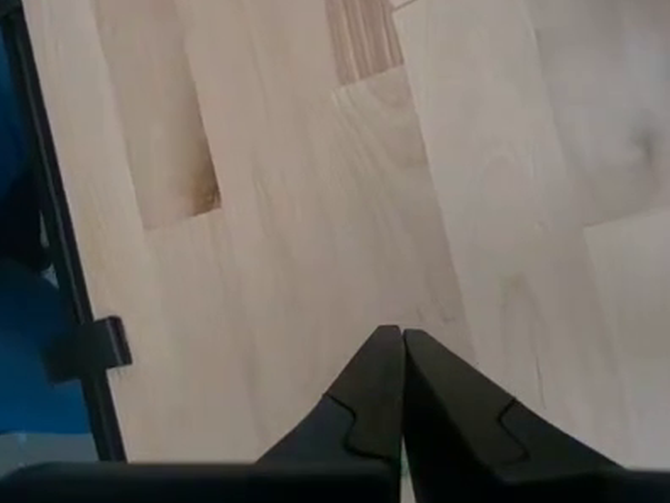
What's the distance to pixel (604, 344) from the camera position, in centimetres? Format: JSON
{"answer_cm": 19}

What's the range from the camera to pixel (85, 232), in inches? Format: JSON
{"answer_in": 11}

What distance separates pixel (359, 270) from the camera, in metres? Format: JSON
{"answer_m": 0.22}

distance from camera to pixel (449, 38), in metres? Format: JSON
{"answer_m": 0.20}

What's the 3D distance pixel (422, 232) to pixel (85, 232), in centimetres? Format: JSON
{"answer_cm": 17}

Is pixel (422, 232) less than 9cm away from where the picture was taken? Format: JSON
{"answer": false}

